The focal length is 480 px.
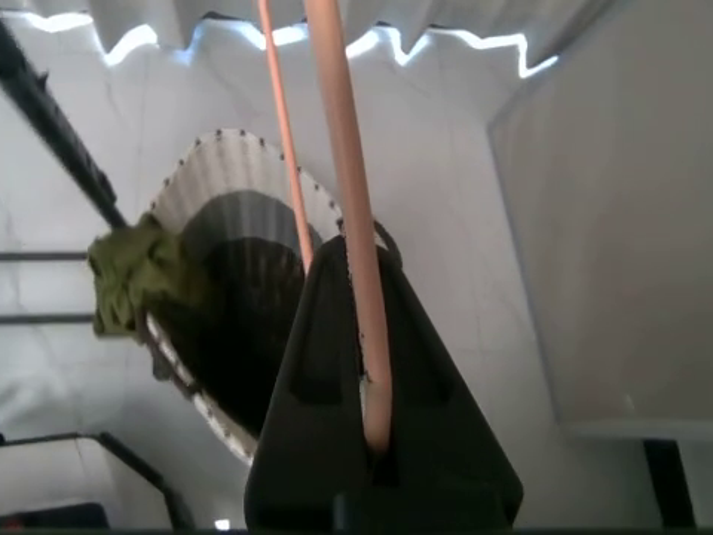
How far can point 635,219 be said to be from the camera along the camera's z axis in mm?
970

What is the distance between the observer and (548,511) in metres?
1.13

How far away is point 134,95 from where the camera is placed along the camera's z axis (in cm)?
119.5

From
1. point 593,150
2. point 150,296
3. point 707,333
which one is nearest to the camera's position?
point 150,296

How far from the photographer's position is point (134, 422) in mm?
992

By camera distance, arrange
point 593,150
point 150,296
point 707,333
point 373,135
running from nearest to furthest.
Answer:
point 150,296 → point 707,333 → point 593,150 → point 373,135

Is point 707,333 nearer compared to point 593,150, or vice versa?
point 707,333

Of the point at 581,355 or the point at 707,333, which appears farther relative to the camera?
the point at 581,355

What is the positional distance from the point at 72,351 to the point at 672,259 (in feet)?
3.94

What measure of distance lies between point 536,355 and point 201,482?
839 mm

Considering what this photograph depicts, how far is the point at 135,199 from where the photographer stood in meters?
1.13

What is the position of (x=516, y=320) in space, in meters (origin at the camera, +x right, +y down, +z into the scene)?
(0.391, 0.131, 1.244)

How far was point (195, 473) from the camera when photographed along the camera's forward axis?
1.00m

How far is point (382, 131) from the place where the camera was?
1.33m

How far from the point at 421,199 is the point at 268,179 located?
1.886 ft

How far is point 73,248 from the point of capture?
1.06m

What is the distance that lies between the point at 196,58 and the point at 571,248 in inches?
41.57

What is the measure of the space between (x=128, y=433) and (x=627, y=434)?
1016 millimetres

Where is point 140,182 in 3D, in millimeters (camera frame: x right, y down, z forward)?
(-536, -211, 1142)

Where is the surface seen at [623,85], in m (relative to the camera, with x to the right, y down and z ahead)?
(0.519, -0.357, 0.993)

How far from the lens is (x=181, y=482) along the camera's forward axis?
986 millimetres

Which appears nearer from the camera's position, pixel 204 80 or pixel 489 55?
pixel 204 80

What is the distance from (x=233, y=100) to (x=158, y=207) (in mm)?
688
